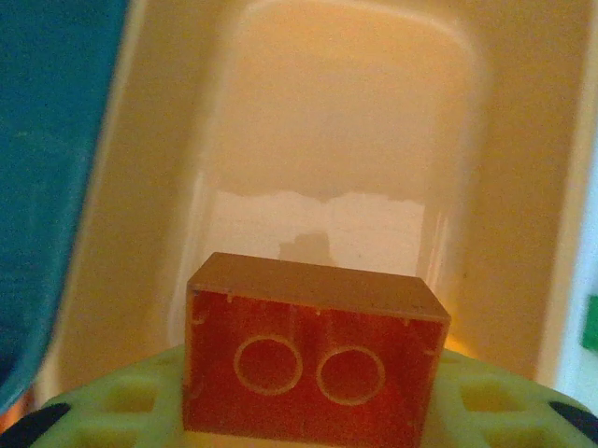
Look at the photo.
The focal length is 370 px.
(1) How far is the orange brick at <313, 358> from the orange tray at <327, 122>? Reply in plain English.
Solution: About 5.4 inches, straight-line.
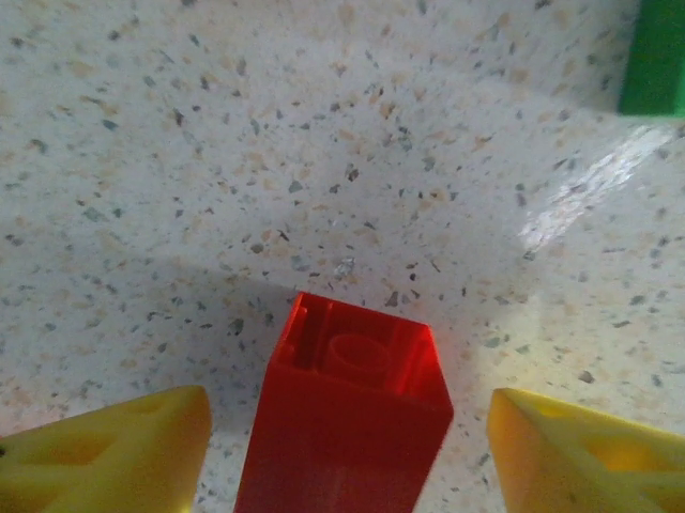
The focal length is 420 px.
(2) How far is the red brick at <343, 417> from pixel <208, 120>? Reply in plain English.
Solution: About 2.5 inches, straight-line.
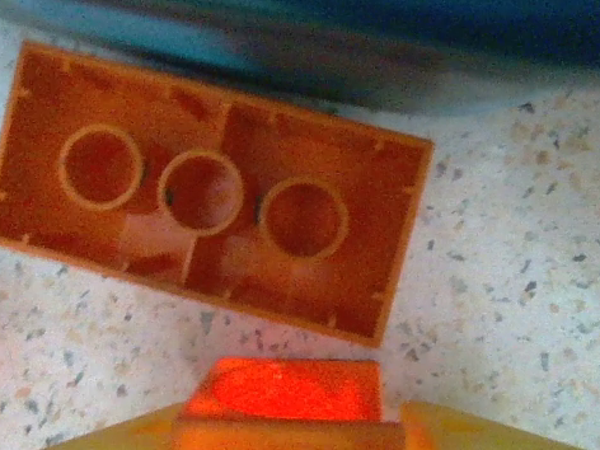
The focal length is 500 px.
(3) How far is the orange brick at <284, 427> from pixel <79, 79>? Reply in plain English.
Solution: About 2.5 inches, straight-line.
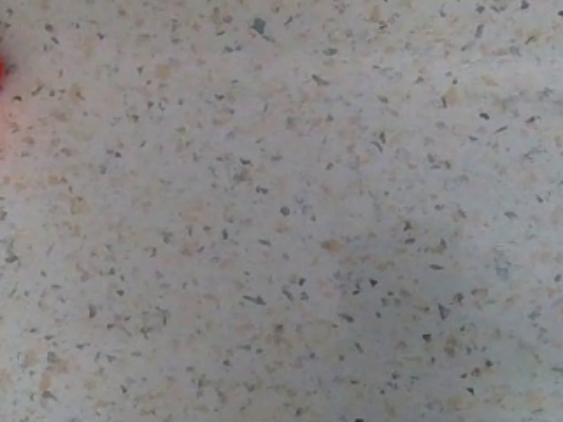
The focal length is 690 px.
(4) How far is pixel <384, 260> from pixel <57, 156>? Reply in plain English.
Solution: About 3.5 inches, straight-line.
